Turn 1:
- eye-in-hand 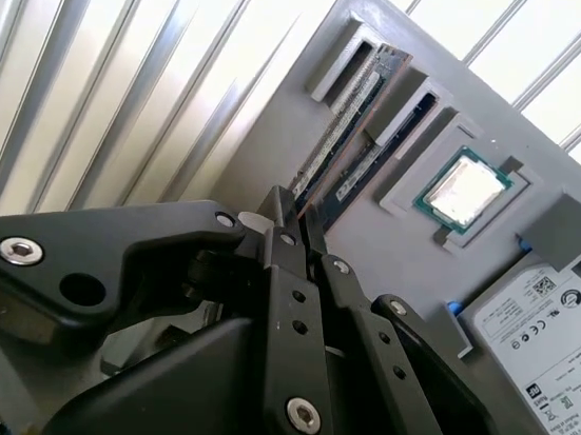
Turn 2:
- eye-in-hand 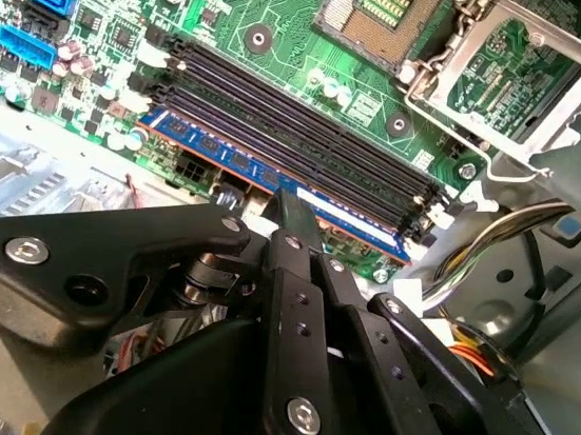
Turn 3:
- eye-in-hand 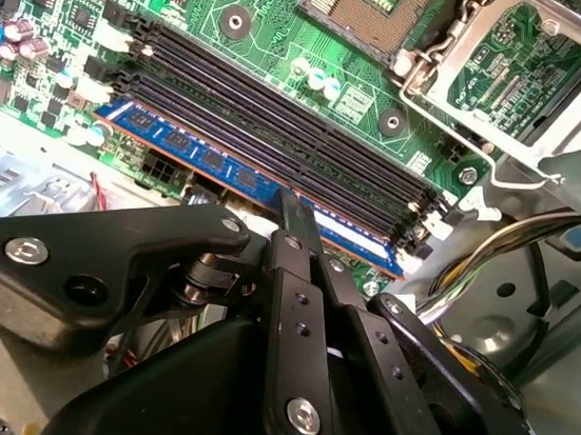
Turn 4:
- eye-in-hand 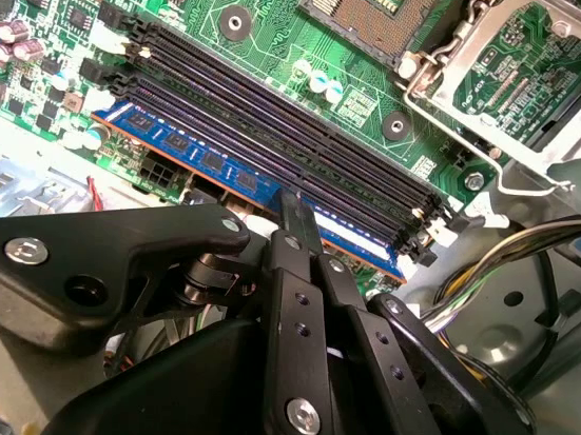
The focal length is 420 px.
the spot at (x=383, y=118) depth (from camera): 0.17 m
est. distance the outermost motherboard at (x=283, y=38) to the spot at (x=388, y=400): 0.13 m
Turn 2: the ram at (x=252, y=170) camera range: 0.18 m
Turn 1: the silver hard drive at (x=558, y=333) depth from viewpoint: 0.21 m
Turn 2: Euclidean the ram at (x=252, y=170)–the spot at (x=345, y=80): 0.06 m
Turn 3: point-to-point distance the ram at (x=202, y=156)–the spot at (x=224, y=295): 0.07 m
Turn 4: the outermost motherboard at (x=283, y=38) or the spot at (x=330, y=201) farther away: the spot at (x=330, y=201)
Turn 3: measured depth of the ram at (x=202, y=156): 0.16 m
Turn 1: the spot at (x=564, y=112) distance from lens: 0.22 m
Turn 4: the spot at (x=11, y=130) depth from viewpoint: 0.18 m
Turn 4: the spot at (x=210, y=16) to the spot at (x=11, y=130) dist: 0.11 m
